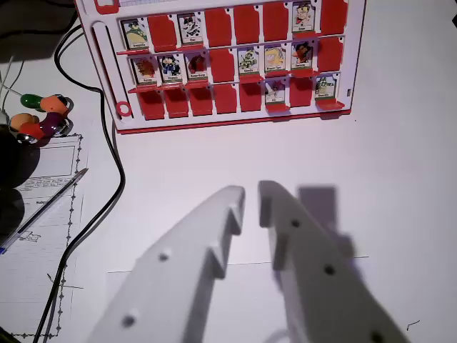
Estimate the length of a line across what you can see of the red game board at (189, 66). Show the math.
Physical span ~ 30.4 cm
Edge pixels: (96, 66), (356, 66)
Span in the image = 356 - 96 = 260 px
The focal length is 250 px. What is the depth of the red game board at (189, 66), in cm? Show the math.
Distance from the camera = focal length * physical span / span in the image = 250 * 30.4 / 260 = 29.2 cm
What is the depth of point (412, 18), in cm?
36.5
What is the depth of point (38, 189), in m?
0.318
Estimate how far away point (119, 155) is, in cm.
32.8
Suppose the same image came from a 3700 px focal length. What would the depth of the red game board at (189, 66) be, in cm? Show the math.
Distance from the camera = focal length * physical span / span in the image = 3700 * 30.4 / 260 = 432.6 cm
